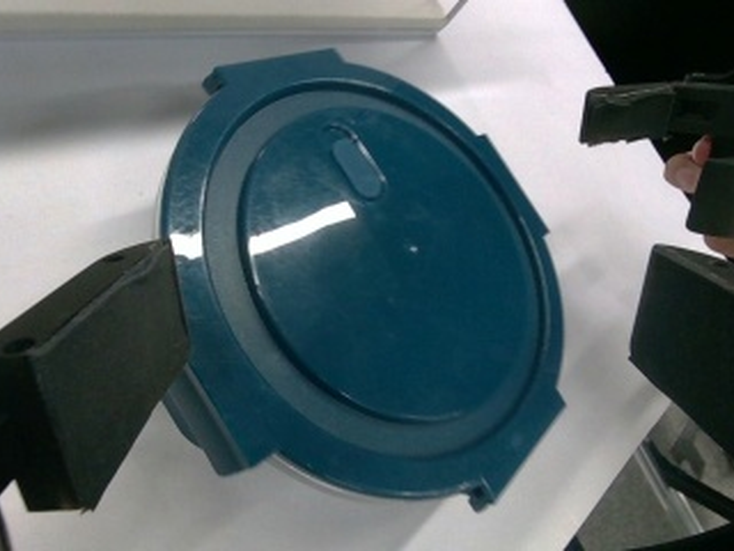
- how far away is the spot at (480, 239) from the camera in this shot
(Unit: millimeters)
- It's 180 millimeters away.
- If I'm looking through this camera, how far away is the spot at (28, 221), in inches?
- That's 6.7 inches.
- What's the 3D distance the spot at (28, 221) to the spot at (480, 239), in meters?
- Around 0.157 meters, point to point.
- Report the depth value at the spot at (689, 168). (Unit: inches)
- I'd say 8.7 inches.
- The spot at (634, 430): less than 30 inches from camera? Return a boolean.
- True
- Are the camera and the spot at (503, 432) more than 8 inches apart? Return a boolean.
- False
